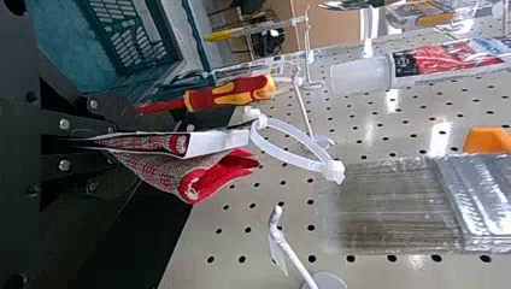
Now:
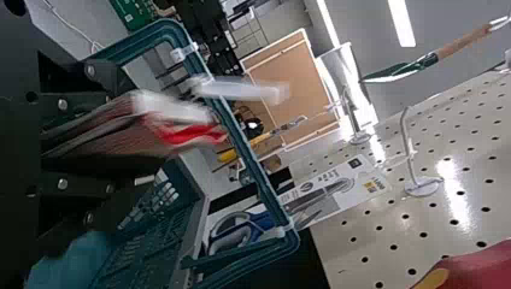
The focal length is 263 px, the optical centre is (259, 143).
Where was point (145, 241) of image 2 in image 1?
[140, 75]
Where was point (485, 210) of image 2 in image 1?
[327, 99]
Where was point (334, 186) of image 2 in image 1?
[255, 66]
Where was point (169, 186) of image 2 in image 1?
[162, 45]
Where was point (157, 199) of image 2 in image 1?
[152, 52]
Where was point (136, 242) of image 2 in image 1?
[135, 76]
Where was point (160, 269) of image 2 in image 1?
[144, 86]
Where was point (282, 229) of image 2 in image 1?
[207, 73]
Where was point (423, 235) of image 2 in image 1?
[290, 104]
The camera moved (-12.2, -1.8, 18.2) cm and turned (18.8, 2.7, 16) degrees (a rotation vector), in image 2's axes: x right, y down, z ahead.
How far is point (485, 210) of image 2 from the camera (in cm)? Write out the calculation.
In image 1: (327, 99)
Lens distortion: small
Corrected for the turn = (327, 99) rotated by (-18.8, -2.7, -16) degrees = (311, 170)
Disparity in x = 311 − 485 = -174 px
Pixels from centre = 311 − 259 = 52 px
Depth = (focal length × move right − pixels from centre × move ahead) ÷ disparity = (263 × (-12.2) − 52 × 18.2) ÷ (-174) = (-3208.6 − 946.4) ÷ (-174) = -4155 ÷ (-174) = 23.9 cm
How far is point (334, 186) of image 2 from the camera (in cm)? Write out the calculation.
In image 1: (255, 66)
Lens distortion: small
Corrected for the turn = (255, 66) rotated by (-18.8, -2.7, -16) degrees = (234, 159)
Disparity in x = 234 − 334 = -100 px
Pixels from centre = 234 − 259 = -25 px
Depth = (focal length × move right − pixels from centre × move ahead) ÷ disparity = (263 × (-12.2) − (-25) × 18.2) ÷ (-100) = (-3208.6 − (-455)) ÷ (-100) = -2753.6 ÷ (-100) = 27.5 cm
